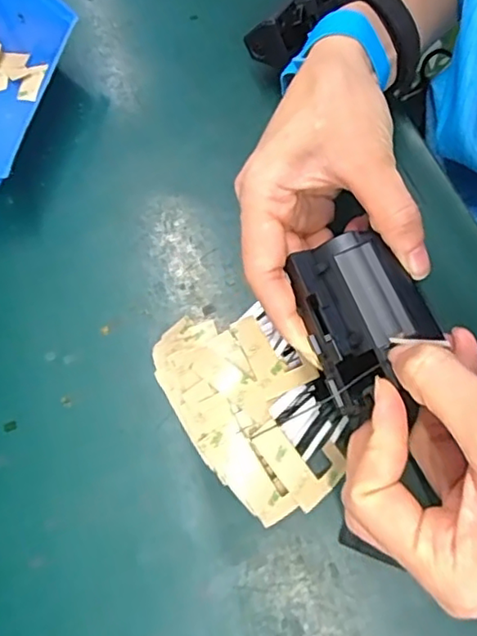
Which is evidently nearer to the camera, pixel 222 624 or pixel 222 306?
pixel 222 624

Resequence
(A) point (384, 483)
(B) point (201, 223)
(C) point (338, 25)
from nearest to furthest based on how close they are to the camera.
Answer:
1. (A) point (384, 483)
2. (C) point (338, 25)
3. (B) point (201, 223)

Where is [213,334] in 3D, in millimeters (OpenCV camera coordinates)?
(-12, 5, 298)

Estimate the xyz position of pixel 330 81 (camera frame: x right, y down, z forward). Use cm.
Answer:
(4.2, -10.8, 25.0)

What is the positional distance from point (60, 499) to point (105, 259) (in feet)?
0.387

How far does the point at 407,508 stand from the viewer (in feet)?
0.744

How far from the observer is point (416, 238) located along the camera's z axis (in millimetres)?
251

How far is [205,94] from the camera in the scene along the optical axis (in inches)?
14.28

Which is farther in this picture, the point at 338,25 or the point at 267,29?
the point at 267,29

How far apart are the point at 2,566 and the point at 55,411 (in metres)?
0.065

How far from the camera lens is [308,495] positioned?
0.941 feet

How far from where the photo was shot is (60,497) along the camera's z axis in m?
0.301

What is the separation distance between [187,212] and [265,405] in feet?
0.390

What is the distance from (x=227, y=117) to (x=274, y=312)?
160 millimetres

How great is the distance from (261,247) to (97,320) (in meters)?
0.111

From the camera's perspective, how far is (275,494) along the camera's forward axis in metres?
0.287

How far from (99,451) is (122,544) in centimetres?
4.1

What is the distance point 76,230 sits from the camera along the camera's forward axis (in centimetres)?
33.6

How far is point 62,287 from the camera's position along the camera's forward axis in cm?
32.8

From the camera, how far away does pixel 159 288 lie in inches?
12.69

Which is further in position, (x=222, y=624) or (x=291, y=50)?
(x=291, y=50)

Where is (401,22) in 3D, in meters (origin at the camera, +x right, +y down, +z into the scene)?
(0.090, -0.162, 0.292)

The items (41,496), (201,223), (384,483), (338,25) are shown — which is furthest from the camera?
(201,223)
